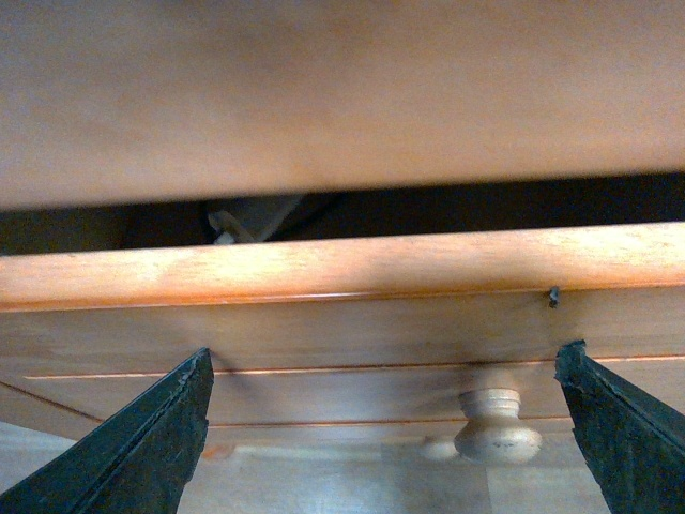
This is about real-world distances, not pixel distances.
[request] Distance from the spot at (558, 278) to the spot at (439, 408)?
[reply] Around 7.4 centimeters.
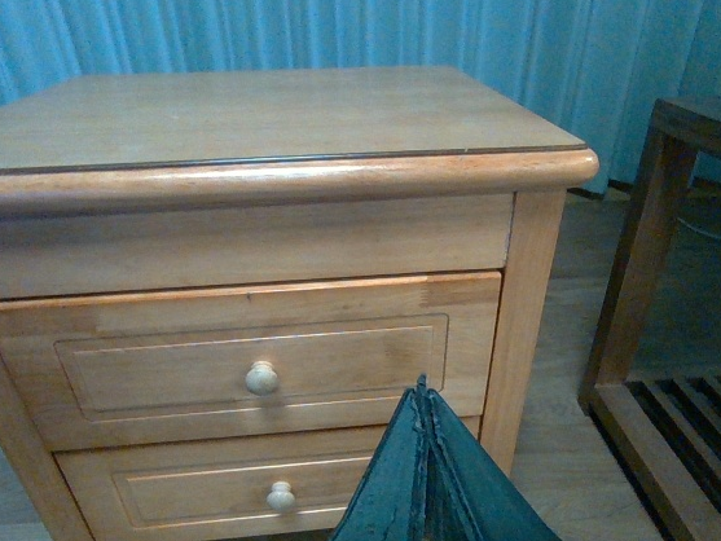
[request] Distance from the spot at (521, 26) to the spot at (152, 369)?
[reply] Around 136.0 centimeters.
